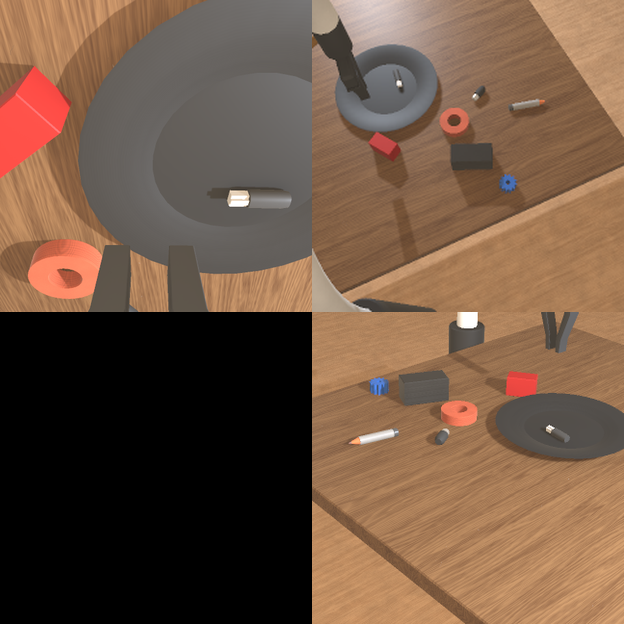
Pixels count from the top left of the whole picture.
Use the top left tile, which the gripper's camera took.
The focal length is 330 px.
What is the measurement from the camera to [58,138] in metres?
0.245

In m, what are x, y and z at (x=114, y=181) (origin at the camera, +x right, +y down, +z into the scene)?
(-0.032, 0.020, 0.256)

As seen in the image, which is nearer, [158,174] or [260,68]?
[260,68]

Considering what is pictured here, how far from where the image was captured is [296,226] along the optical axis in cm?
29.9

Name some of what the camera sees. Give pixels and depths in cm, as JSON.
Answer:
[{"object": "plug", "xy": [260, 198], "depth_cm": 26.7}, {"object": "block", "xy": [15, 125], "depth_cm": 19.1}, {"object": "plate", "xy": [233, 132], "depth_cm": 24.3}]

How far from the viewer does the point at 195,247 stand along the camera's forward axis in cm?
30.7

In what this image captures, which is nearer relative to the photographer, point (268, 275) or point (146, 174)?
point (146, 174)

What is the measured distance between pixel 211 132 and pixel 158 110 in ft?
0.144

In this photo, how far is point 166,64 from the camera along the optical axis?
202mm

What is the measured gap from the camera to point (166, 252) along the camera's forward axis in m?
0.306

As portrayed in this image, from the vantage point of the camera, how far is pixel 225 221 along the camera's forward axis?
0.299m

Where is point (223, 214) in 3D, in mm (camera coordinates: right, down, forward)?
(60, 52, 293)

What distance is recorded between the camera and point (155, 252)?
0.304m

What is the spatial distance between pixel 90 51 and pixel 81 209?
5.50 inches

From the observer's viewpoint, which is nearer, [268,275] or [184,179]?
[184,179]

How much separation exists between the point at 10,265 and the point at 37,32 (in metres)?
0.235

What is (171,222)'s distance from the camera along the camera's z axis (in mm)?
292

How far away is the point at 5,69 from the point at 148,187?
0.133 metres
